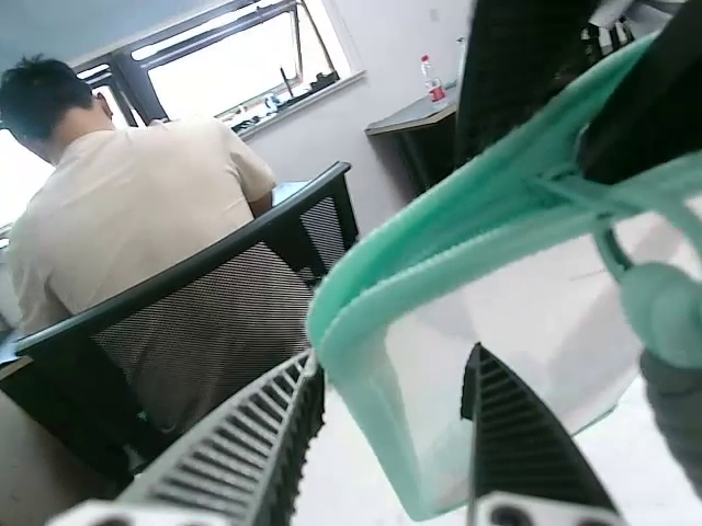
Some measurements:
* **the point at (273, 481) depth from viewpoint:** 8.9 cm.
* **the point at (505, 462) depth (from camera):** 7.4 cm.
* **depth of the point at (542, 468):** 7.3 cm.
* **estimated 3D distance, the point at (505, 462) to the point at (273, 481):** 4.0 cm.
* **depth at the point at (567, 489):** 7.0 cm.
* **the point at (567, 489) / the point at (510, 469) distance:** 0.8 cm.
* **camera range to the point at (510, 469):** 7.3 cm.
